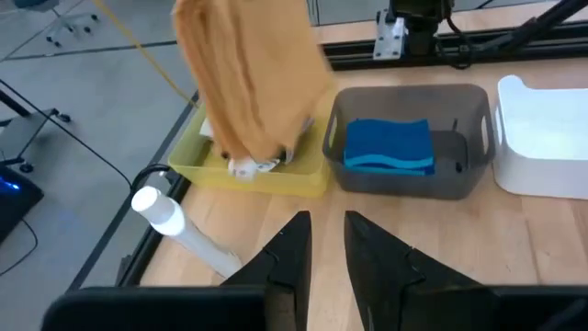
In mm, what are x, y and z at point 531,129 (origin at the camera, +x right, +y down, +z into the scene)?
(334, -56, 418)

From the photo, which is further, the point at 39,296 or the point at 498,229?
the point at 39,296

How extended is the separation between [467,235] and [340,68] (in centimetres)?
39.5

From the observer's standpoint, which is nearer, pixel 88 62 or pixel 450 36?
pixel 450 36

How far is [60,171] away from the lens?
2148 millimetres

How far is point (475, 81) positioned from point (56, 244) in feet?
7.084

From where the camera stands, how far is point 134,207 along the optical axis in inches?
10.56

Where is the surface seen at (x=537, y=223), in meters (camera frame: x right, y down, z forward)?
(0.283, 0.065, 0.344)

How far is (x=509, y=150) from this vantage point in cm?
32.4

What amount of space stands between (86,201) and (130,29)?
2.616 metres

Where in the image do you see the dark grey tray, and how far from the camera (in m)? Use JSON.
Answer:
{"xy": [459, 179], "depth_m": 0.344}

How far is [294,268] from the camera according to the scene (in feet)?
0.214

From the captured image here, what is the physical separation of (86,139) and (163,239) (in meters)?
2.367

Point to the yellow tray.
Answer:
[266, 170]

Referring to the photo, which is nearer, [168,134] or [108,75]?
[168,134]

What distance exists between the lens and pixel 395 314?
2.46 inches

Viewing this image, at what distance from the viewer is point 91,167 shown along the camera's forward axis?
2078 mm

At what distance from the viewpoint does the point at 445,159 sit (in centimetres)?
42.4

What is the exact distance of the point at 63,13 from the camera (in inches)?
165.97
